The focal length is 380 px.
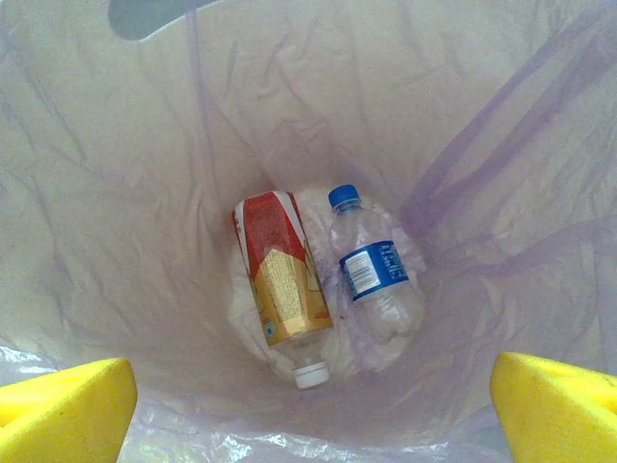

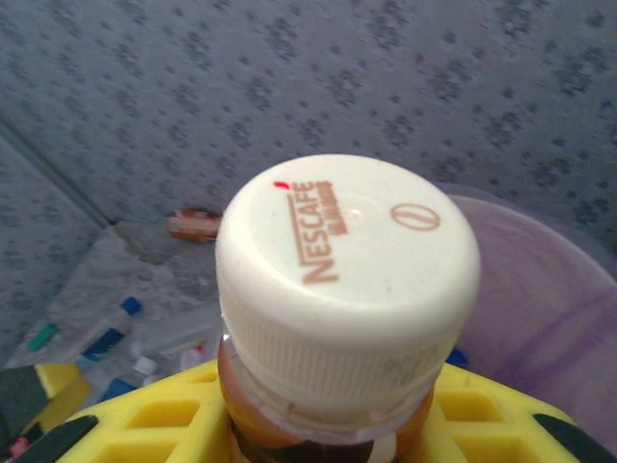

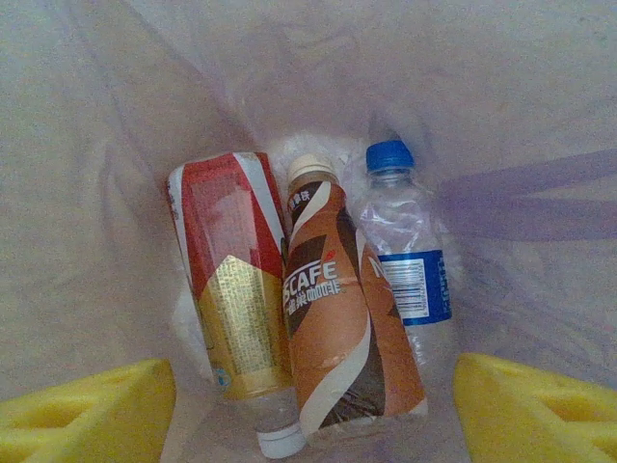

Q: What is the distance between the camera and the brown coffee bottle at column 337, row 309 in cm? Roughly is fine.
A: 15
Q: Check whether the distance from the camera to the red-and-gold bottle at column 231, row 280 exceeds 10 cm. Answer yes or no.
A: yes
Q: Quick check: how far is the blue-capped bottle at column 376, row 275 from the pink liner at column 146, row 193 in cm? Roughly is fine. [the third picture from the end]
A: 20
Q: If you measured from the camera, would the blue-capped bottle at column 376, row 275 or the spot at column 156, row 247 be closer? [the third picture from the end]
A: spot at column 156, row 247
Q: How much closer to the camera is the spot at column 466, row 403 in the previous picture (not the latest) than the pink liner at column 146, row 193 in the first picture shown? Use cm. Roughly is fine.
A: 19
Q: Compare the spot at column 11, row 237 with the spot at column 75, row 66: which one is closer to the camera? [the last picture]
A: spot at column 75, row 66
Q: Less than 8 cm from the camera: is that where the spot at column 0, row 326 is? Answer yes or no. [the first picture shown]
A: no
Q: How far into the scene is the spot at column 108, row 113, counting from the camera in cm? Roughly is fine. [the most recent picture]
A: 15
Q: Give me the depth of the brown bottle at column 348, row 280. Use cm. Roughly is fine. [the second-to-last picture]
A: 5
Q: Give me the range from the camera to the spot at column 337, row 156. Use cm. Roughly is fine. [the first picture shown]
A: 35
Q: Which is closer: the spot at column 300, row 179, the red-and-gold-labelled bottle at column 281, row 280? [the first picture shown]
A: red-and-gold-labelled bottle at column 281, row 280
